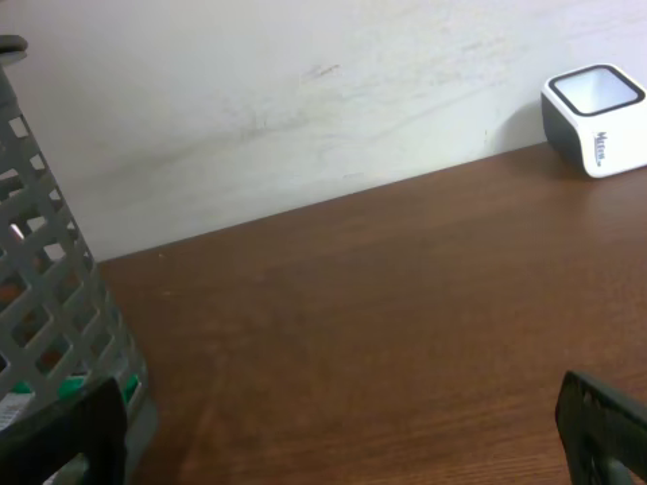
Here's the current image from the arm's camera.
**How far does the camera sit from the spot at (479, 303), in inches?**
14.0 in

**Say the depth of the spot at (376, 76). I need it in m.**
0.558 m

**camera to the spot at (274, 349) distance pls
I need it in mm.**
392 mm

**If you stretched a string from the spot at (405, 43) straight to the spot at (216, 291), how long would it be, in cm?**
37.8 cm

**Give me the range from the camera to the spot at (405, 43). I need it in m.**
0.536 m

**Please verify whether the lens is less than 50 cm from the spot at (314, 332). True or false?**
true

